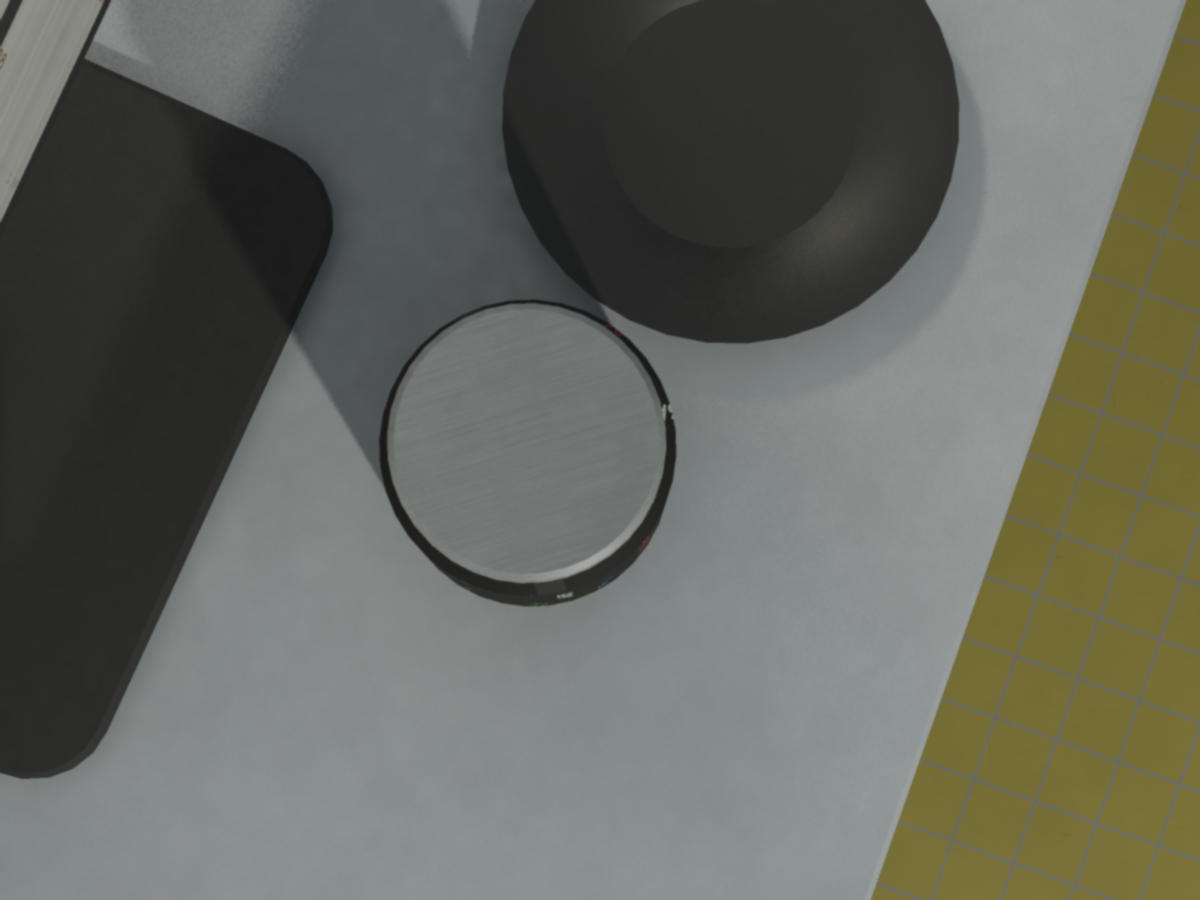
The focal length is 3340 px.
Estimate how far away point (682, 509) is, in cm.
107.7
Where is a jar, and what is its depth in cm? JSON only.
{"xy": [528, 452], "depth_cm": 96.6}
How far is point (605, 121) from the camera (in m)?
1.083
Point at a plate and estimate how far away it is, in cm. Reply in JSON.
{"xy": [730, 154], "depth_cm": 108.3}
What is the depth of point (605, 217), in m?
1.075
